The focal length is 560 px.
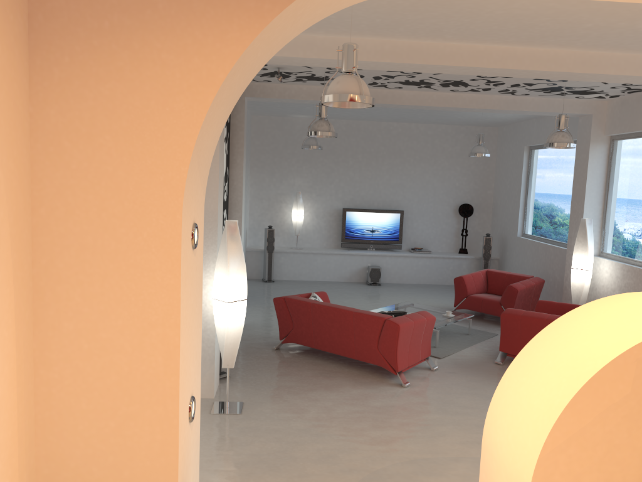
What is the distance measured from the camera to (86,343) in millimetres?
1931

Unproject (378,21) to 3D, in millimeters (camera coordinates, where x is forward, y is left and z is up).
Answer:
(4582, -473, 1811)

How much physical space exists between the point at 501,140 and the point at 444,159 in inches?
50.6

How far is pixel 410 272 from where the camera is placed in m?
12.1

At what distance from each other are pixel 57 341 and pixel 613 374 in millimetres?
2000

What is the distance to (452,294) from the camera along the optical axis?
441 inches

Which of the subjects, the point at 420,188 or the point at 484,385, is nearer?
the point at 484,385

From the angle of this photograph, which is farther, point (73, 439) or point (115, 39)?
point (73, 439)

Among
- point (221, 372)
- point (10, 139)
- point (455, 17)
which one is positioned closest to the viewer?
point (10, 139)

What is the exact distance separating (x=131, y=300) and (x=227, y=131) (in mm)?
6001

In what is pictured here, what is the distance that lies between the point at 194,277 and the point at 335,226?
33.9ft

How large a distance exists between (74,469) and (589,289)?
8.20 metres

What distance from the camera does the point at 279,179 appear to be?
1231 centimetres

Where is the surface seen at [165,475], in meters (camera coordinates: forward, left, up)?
(2.00, 0.56, -0.84)

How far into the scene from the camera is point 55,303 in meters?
1.91

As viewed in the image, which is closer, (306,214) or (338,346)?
(338,346)

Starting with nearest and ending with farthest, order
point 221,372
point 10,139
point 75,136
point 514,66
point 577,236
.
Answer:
1. point 10,139
2. point 75,136
3. point 514,66
4. point 221,372
5. point 577,236

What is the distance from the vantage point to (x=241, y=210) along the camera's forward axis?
318 inches

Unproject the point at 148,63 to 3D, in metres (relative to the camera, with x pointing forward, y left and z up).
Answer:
(1.84, 0.57, 0.59)

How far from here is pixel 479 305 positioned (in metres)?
8.97

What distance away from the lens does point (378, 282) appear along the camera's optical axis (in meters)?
11.7

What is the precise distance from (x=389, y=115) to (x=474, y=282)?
152 inches

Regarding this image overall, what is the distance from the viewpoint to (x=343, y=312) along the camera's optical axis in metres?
6.28
